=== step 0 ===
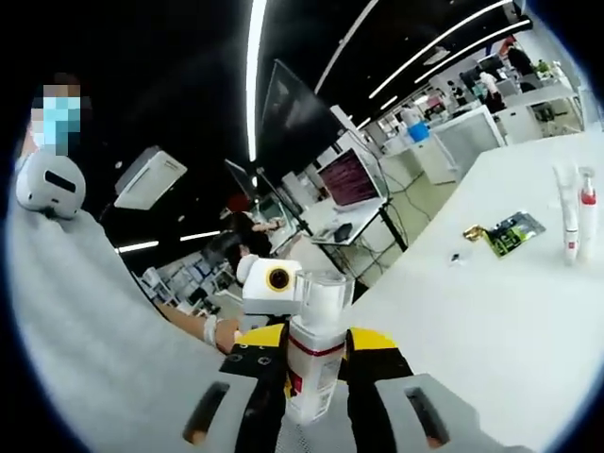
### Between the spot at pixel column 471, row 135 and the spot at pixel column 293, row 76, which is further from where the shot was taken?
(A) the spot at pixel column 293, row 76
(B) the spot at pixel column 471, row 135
(B)

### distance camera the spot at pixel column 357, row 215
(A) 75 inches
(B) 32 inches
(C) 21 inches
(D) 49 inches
(B)

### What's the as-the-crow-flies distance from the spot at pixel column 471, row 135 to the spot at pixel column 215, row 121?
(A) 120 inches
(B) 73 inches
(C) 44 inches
(A)

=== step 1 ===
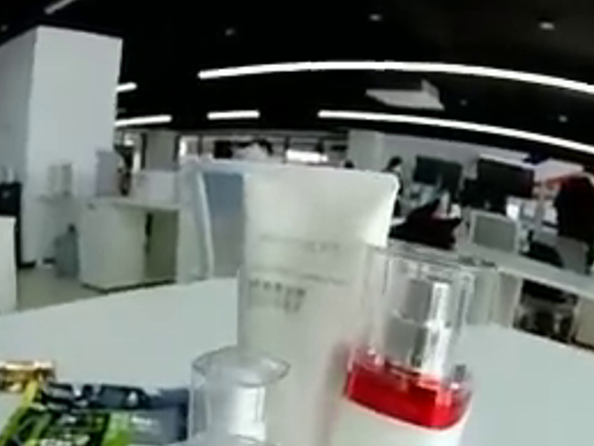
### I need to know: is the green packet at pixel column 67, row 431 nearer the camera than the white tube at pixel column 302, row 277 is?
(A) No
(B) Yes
(A)

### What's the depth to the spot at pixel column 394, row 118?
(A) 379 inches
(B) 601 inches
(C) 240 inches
(C)

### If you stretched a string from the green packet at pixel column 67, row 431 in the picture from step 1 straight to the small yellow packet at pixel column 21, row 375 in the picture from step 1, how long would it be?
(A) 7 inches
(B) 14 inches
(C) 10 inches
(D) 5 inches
(D)

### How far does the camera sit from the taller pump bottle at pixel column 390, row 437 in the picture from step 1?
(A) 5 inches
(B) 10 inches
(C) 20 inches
(A)

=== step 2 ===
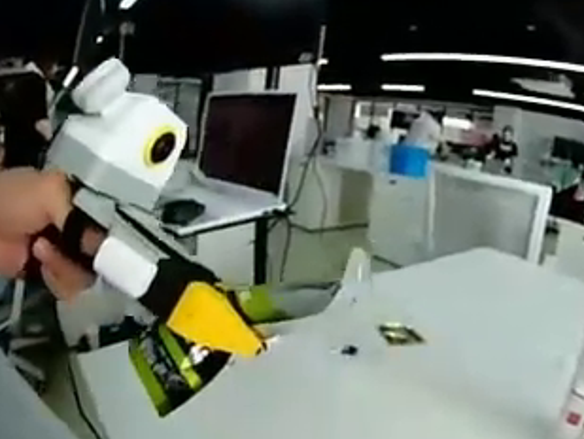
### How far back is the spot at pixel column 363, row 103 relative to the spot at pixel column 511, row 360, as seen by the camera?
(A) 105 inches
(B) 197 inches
(B)

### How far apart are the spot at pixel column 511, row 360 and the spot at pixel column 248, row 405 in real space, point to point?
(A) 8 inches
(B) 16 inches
(B)

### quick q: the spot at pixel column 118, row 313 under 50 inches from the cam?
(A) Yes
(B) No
(B)

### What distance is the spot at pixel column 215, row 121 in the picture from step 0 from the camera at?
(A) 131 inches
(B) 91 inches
(B)

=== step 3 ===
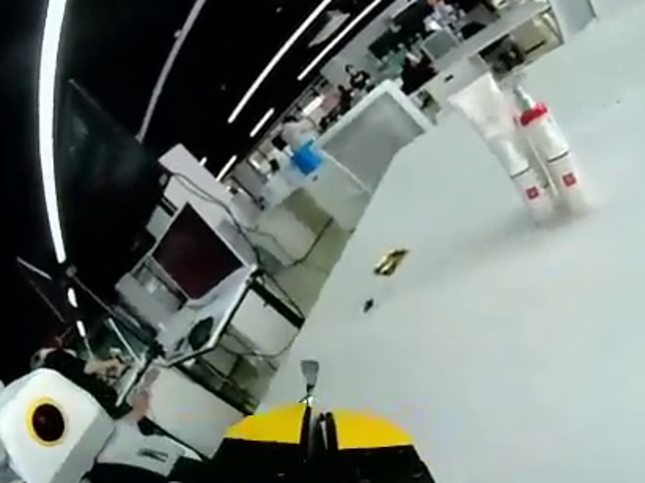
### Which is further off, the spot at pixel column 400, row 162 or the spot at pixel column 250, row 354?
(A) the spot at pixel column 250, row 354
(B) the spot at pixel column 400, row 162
(A)

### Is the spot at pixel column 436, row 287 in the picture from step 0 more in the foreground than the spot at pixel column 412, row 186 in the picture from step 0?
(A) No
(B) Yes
(B)

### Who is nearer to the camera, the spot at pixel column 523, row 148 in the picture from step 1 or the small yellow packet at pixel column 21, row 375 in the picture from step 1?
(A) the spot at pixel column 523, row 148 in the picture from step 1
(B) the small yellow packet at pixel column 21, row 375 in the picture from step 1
(B)

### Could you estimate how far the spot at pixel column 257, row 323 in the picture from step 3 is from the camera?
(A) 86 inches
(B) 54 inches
(A)

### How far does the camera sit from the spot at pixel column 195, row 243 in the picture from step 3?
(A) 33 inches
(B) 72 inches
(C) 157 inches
(A)

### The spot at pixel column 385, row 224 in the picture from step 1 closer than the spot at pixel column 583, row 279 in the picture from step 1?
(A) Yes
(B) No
(A)

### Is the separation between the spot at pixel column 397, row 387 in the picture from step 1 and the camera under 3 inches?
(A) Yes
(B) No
(B)

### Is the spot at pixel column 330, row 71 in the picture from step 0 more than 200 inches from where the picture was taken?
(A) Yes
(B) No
(B)

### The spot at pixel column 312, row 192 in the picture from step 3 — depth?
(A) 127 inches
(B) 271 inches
(A)

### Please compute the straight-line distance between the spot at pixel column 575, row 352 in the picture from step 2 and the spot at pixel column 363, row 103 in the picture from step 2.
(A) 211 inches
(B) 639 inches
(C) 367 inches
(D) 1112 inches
(A)

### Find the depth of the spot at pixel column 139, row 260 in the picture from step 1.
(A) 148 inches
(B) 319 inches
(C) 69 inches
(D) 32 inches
(A)

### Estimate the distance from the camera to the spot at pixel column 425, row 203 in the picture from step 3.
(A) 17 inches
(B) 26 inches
(B)

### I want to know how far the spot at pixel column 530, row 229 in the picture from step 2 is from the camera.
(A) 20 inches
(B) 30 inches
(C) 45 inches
(C)

